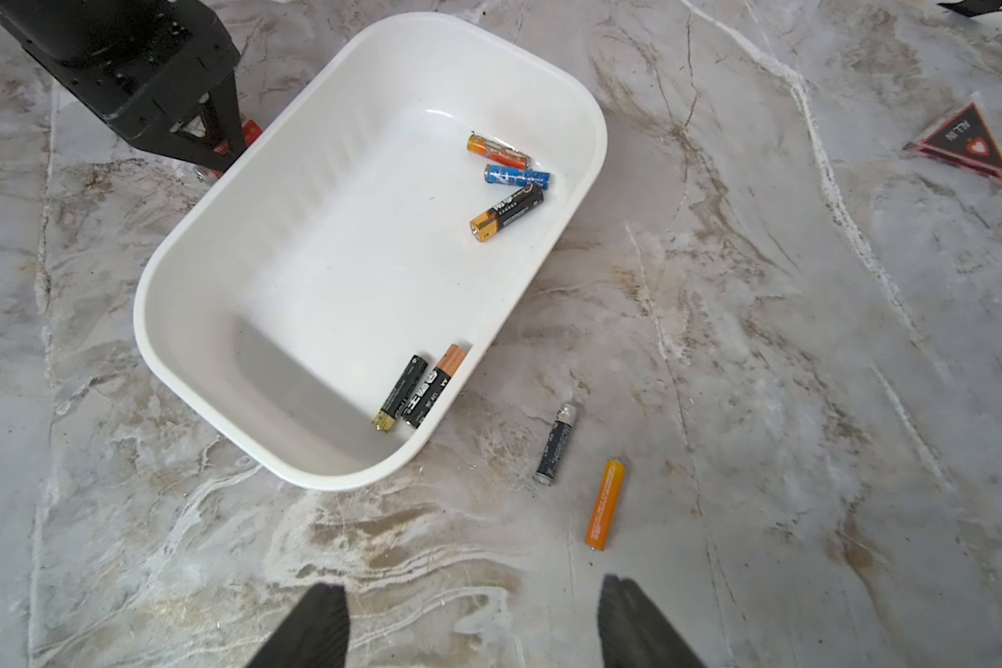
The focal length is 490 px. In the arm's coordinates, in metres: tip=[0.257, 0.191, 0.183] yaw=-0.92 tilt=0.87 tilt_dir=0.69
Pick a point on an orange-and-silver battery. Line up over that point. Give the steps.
Orange-and-silver battery: pixel (609, 495)
Going straight down, the gripper lands at: (491, 573)
Error right in the image ≈ 0.061 m
Error up in the image ≈ 0.035 m
Image right, in the arm's axes = (cos(yaw), sin(yaw)) = (cos(-0.92), sin(-0.92)) = (0.606, -0.796)
Image up, in the arm's axes = (-sin(yaw), cos(yaw)) = (0.796, 0.606)
Move = error right · image right + error up · image up = 0.061 · (0.606, -0.796) + 0.035 · (0.796, 0.606) = (0.065, -0.027) m
Goal = tip + move = (0.257, 0.191) + (0.065, -0.027) = (0.322, 0.164) m
Distance to move = √(0.065² + (-0.027)²) = 0.070 m
Lined up before moving (within 0.02 m)? 0.070 ≥ 0.02, so no
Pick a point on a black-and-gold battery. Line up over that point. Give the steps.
Black-and-gold battery: pixel (526, 198)
Going straight down, the gripper lands at: (491, 573)
Error right in the image ≈ 0.023 m
Error up in the image ≈ 0.201 m
Image right, in the arm's axes = (cos(yaw), sin(yaw)) = (cos(-0.92), sin(-0.92)) = (0.606, -0.796)
Image up, in the arm's axes = (-sin(yaw), cos(yaw)) = (0.796, 0.606)
Move = error right · image right + error up · image up = 0.023 · (0.606, -0.796) + 0.201 · (0.796, 0.606) = (0.174, 0.103) m
Goal = tip + move = (0.257, 0.191) + (0.174, 0.103) = (0.431, 0.294) m
Distance to move = √(0.174² + 0.103²) = 0.202 m
Lined up before moving (within 0.02 m)? 0.202 ≥ 0.02, so no
